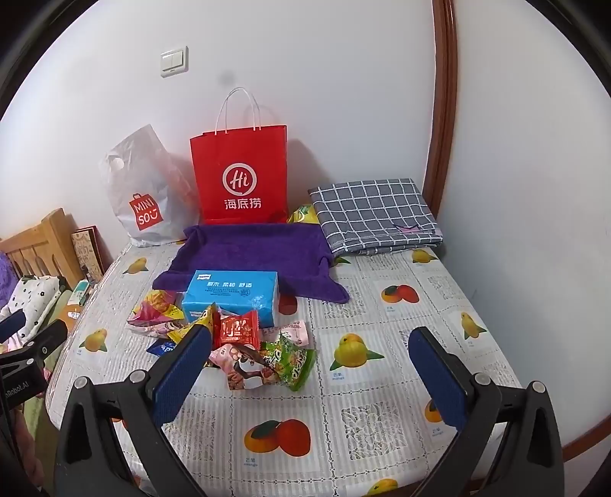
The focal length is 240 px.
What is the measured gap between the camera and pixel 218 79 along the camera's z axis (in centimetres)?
46.6

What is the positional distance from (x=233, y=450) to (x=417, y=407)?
25.2cm

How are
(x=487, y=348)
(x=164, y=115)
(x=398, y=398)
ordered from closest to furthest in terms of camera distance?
(x=398, y=398) < (x=487, y=348) < (x=164, y=115)

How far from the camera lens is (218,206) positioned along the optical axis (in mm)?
562

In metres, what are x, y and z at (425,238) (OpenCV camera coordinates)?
(0.308, -0.057, 0.573)

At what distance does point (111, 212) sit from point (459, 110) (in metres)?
1.22

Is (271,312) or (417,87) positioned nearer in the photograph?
(271,312)

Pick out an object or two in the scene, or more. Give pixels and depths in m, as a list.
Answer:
- red packet (234, 328): 0.305 m
- green packet (292, 359): 0.289 m
- box (231, 296): 0.352 m

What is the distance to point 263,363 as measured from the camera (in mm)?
287

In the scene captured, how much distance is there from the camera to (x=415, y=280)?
481 mm

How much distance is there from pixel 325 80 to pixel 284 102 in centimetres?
13.2

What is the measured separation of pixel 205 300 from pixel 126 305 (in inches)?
9.28

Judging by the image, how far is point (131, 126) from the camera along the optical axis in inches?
18.91

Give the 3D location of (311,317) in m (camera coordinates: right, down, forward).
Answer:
(0.001, 0.099, 0.400)

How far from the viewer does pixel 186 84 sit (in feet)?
1.49

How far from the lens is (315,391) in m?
0.29

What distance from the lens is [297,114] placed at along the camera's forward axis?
0.56 meters

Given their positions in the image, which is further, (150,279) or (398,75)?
(398,75)
